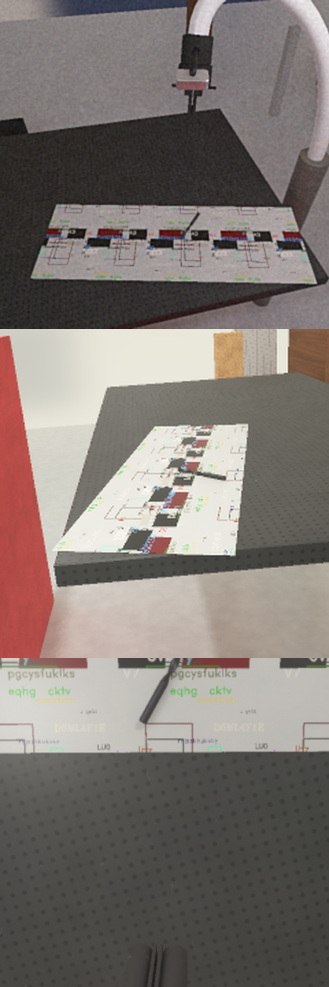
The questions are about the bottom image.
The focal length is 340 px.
Q1. i need the depth for pixel (5, 914)
[meters] No need to be exact. Number only.
A1. 0.35

Q2. What is the distance between the camera and pixel (268, 660)? [meters] No need to be exact. Number only.
A2. 0.32

Q3. I need the actual distance from pixel (270, 883) to pixel (5, 914), not the on-screen one. [meters] No need to be exact. Number only.
A3. 0.27

Q4. Camera distance of pixel (95, 693)? [meters] No need to be exact. Number only.
A4. 0.33

Q5. Where along the depth axis is pixel (270, 883), counting from the camera? [meters] No need to be exact. Number only.
A5. 0.34

Q6. From the camera, how far is pixel (14, 787)? [meters] No need to be exact. Number only.
A6. 0.34

Q7. How far is pixel (315, 692) from me, looking through this camera? [meters] No need to be exact. Number only.
A7. 0.32

